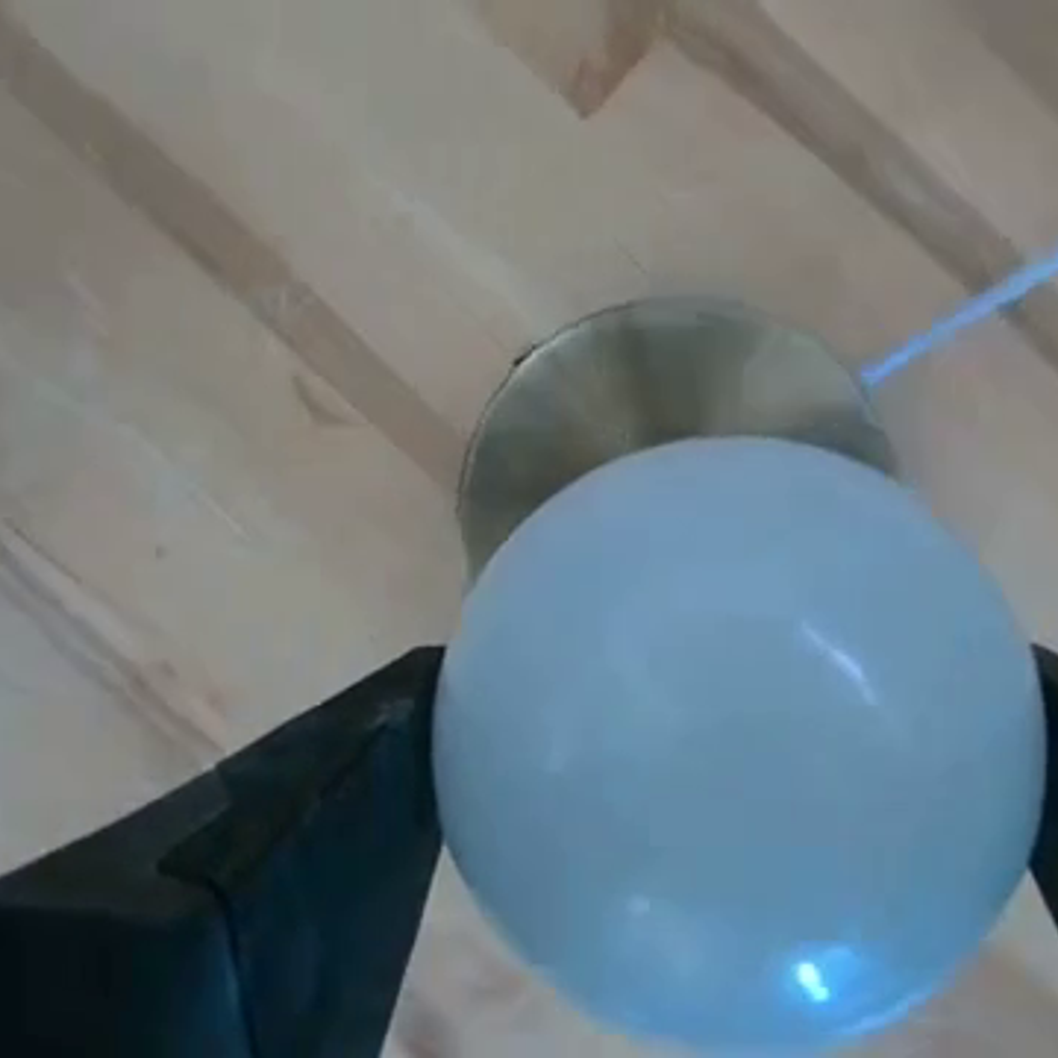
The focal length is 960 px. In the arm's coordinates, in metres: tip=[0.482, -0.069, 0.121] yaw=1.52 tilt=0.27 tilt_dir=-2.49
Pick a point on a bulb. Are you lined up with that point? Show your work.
Bulb: pixel (739, 709)
Going straight down, the gripper lands at: (733, 691)
Gap right in the image ≈ 0.003 m
Gap up in the image ≈ 0.007 m
Image right, in the arm's axes = (cos(yaw), sin(yaw)) = (cos(1.52), sin(1.52)) = (0.051, 0.999)
Image up, in the arm's axes = (-sin(yaw), cos(yaw)) = (-0.999, 0.051)
Move = gap right × image right + gap up × image up = 0.003 × (0.051, 0.999) + 0.007 × (-0.999, 0.051) = (-0.007, 0.003) m
New position = tip + move = (0.482, -0.069) + (-0.007, 0.003) = (0.475, -0.066) m
Distance to move = √((-0.007)² + 0.003²) = 0.008 m
Lined up (within 0.02 m)? 0.008 < 0.02, so yes
